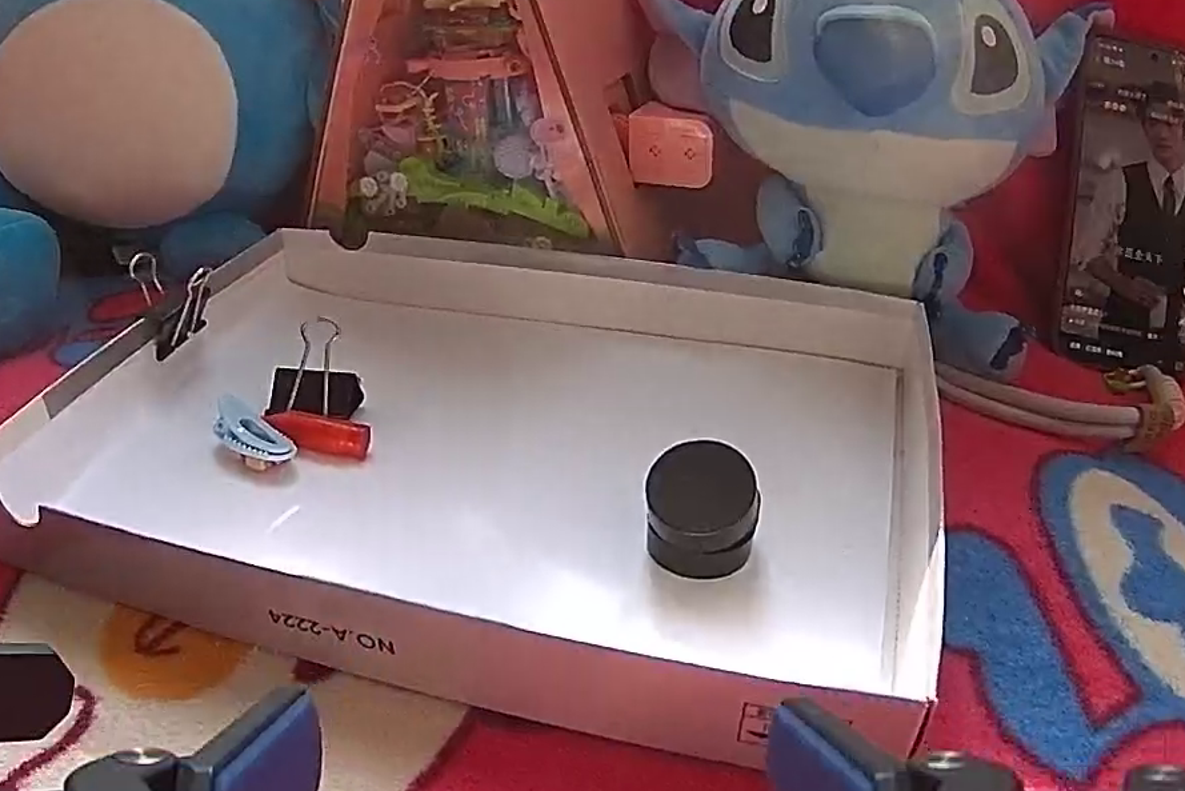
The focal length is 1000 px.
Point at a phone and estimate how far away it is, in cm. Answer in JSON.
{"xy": [1132, 294], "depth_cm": 41.2}
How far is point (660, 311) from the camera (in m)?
0.422
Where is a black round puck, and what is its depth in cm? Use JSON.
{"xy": [701, 487], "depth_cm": 29.6}
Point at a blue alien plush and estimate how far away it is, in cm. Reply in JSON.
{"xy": [865, 59], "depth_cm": 34.5}
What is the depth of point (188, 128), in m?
0.443
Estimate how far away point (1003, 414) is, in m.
0.375
